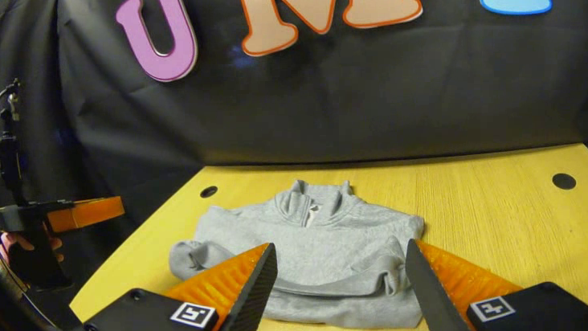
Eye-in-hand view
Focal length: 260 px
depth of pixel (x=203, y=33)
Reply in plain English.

Estimated at 49 cm.

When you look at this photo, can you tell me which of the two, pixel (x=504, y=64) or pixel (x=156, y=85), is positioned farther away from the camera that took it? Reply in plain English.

My answer is pixel (x=156, y=85).

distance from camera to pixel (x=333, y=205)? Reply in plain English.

47 cm from the camera.

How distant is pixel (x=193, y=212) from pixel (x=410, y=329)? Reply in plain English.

55 cm or so.

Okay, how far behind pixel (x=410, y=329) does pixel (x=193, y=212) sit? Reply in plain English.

Depth difference is 39 cm.

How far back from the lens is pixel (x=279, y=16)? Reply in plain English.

I'd estimate 43 cm.

